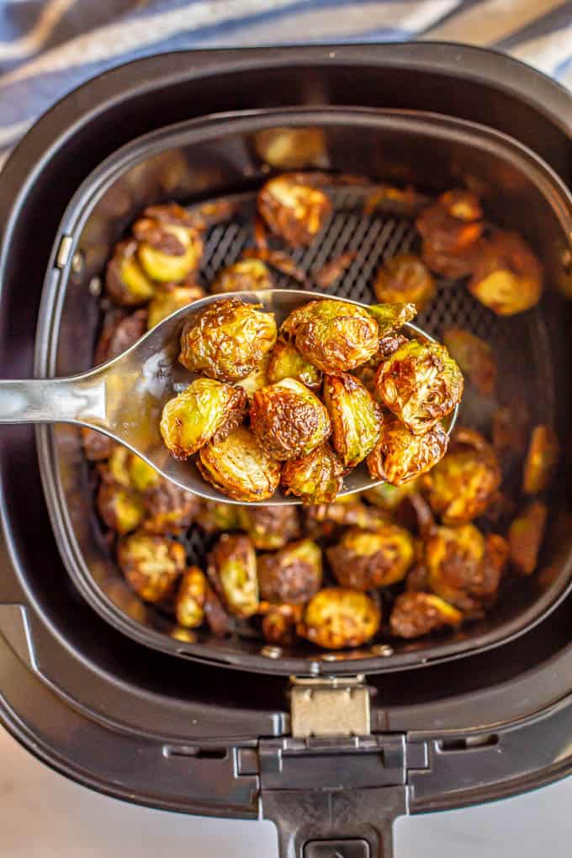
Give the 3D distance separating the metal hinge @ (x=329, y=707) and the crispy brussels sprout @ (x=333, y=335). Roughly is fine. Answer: About 13 cm.
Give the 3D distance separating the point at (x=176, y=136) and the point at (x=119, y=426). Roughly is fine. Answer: About 11 cm.
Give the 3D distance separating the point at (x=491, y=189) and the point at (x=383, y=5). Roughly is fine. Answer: About 10 cm.
